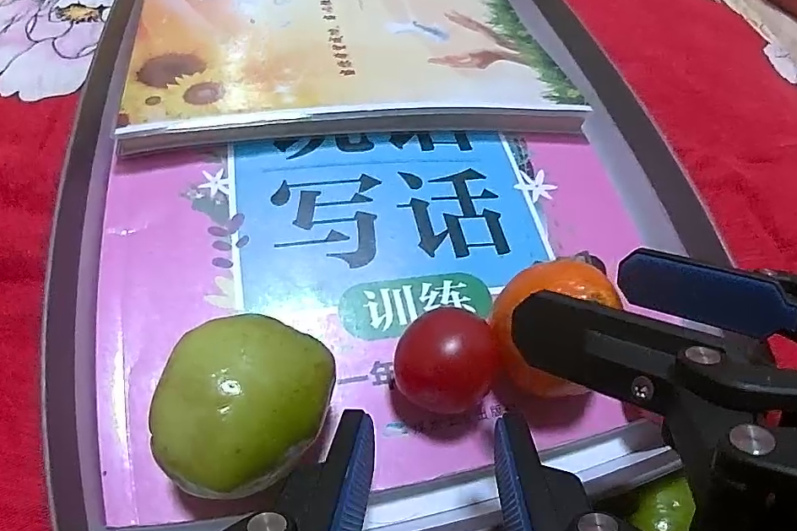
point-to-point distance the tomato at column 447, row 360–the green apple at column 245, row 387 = 5.5 centimetres.
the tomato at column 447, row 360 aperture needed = 2.8 centimetres.
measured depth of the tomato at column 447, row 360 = 13.9 centimetres.
